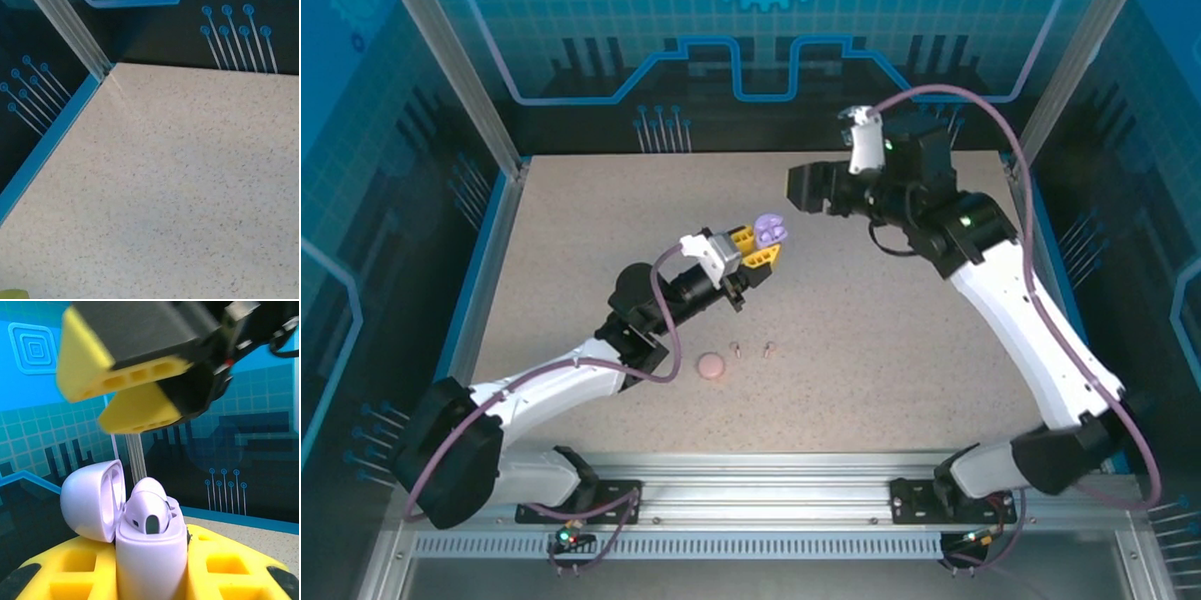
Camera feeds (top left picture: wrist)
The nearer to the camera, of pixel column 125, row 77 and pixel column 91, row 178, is pixel column 91, row 178.
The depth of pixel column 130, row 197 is 0.64 m.
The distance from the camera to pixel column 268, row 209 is 0.51 m.
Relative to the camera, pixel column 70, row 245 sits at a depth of 0.63 m.
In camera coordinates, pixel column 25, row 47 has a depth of 0.80 m.
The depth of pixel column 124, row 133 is 0.74 m.
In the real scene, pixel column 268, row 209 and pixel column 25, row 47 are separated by 0.57 m, point to point.
